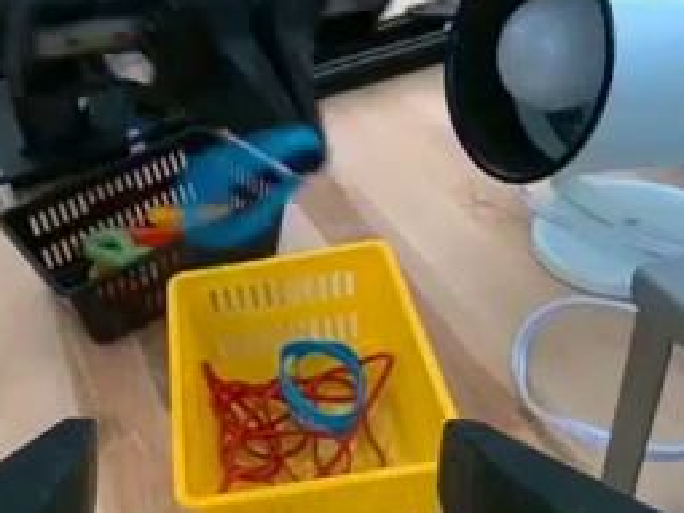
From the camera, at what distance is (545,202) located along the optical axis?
1.844 feet

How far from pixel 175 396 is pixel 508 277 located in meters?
0.226

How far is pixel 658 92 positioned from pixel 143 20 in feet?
0.729

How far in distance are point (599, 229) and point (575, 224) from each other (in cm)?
1.4

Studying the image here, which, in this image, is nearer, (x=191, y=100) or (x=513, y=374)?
(x=191, y=100)

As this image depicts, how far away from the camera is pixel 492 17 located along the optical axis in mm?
465

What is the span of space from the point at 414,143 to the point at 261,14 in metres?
0.313

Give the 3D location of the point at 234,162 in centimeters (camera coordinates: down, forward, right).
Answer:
(-4.0, 37.0, -4.6)

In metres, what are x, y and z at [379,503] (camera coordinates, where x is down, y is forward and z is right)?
(0.099, 0.352, 0.014)

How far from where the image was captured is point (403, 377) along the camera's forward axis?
417mm

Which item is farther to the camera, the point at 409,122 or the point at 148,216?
the point at 409,122

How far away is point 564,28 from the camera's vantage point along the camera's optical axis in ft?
1.437

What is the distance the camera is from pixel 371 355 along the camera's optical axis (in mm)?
447

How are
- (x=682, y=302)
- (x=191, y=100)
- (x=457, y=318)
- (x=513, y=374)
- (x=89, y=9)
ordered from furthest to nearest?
(x=457, y=318), (x=513, y=374), (x=191, y=100), (x=89, y=9), (x=682, y=302)

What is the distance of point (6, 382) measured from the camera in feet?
1.560

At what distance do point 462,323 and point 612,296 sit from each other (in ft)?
0.263

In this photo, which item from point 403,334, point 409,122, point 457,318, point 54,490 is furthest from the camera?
point 409,122

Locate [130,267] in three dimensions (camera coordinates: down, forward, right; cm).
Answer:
(0.6, 47.7, -11.9)

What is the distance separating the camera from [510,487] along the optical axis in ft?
0.293

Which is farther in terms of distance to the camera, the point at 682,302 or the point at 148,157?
the point at 148,157

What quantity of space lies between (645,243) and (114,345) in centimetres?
30.0

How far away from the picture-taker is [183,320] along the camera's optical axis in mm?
426

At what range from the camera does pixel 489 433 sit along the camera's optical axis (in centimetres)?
10.2
